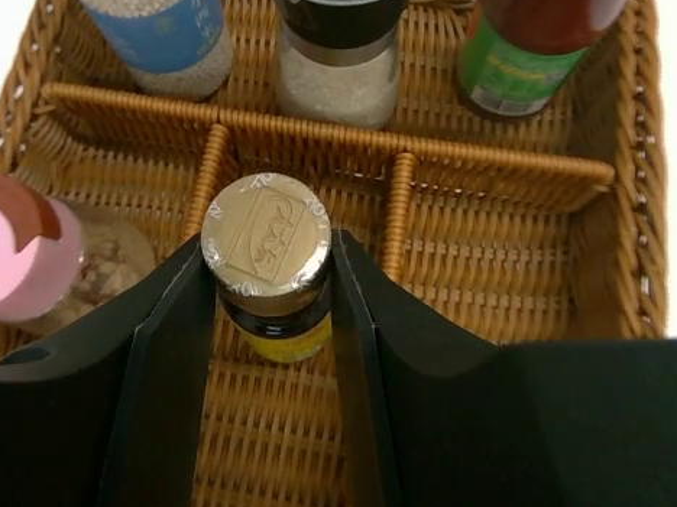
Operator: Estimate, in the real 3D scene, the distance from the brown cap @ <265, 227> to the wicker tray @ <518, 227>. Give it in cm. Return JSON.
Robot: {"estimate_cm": 20.0}
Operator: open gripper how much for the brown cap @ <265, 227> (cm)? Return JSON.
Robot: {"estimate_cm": 2.7}
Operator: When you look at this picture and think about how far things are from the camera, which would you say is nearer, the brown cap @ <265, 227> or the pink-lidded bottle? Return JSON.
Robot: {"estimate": "brown cap"}
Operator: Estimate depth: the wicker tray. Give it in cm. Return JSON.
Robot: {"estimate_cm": 28.2}
